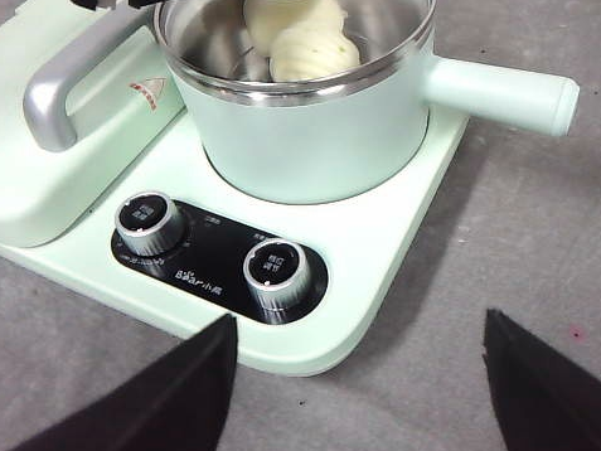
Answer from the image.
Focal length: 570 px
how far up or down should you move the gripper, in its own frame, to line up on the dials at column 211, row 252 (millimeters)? down: 75
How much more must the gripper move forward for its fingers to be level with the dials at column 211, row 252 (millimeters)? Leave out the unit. 184
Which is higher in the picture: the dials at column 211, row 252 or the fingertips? the dials at column 211, row 252
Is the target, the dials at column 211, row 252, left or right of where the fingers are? left
